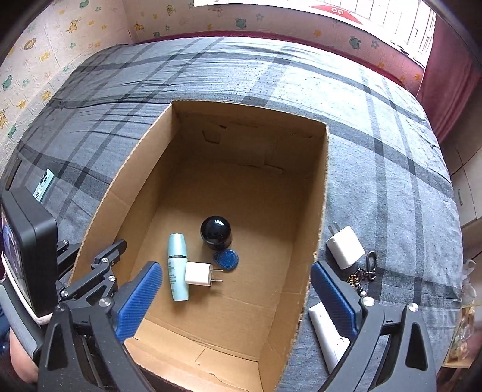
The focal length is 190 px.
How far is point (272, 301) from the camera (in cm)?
21.5
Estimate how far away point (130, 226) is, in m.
0.214
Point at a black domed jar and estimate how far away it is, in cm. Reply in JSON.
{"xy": [215, 232], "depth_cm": 21.8}
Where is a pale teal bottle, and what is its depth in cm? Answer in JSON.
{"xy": [178, 267], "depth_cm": 21.4}
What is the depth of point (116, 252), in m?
0.176
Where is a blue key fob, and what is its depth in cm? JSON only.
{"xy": [226, 258], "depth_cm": 23.5}
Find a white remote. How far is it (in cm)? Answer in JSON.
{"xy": [327, 335], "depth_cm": 18.0}
